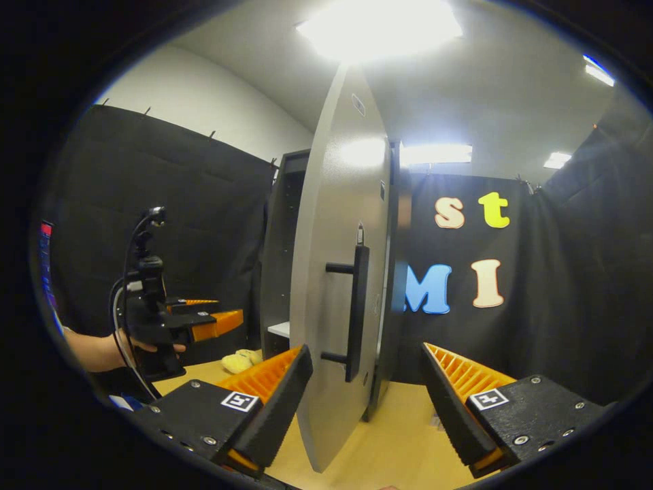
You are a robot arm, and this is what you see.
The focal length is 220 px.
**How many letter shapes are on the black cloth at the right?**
There are four letter shapes on the black cloth.

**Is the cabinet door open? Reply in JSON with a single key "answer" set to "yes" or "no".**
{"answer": "yes"}

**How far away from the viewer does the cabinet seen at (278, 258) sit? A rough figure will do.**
Roughly 0.58m.

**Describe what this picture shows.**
A fisheye view past two black and orange gripper fingers shows a grey cabinet with its door open, in a space lined with black cloth that has colourful letters on it, while a hand holds another gripper device at the left.

